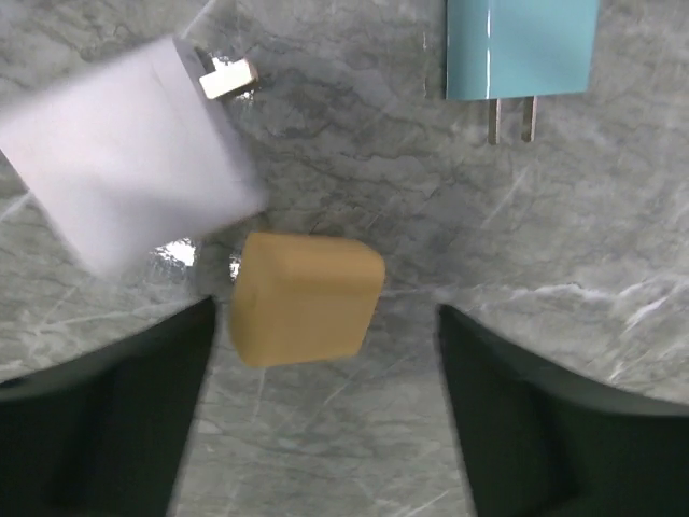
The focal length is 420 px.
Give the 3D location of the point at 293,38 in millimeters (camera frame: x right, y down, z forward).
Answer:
(-16, -74, 139)

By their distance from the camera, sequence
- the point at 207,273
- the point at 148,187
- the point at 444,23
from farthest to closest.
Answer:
the point at 207,273
the point at 444,23
the point at 148,187

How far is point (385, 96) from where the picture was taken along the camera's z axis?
5.86 inches

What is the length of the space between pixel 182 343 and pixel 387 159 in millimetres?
95

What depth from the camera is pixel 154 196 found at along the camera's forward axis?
0.12 meters

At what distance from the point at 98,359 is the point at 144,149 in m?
0.06

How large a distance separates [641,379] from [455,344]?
0.15 meters

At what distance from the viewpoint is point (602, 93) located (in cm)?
15.7

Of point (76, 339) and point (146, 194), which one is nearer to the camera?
point (146, 194)

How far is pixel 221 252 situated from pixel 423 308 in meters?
0.09

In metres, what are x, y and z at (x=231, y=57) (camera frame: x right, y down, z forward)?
(-0.037, -0.068, 0.139)

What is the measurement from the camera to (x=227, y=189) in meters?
0.12

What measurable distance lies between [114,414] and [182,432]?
0.04 meters

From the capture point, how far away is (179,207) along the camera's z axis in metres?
0.12

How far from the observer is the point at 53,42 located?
0.13 m

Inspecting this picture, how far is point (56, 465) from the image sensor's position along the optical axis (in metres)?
0.07

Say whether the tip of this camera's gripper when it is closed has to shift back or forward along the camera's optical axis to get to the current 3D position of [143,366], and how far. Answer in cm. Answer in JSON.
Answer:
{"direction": "back", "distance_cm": 5.1}

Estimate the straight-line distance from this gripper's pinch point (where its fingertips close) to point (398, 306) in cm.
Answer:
4.3

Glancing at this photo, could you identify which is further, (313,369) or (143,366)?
(313,369)

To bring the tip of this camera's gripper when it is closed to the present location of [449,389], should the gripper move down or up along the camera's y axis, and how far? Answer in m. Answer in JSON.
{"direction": "down", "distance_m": 0.024}

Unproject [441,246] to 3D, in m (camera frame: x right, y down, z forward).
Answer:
(0.040, -0.006, 0.172)

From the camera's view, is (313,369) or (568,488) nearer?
(568,488)

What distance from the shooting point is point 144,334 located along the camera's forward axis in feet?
0.36

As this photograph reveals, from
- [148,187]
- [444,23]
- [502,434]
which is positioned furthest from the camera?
[444,23]

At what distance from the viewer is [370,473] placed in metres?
0.21

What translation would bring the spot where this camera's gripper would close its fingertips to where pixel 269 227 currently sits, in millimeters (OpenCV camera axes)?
(-22, -30, 12)

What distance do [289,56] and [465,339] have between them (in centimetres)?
10.7
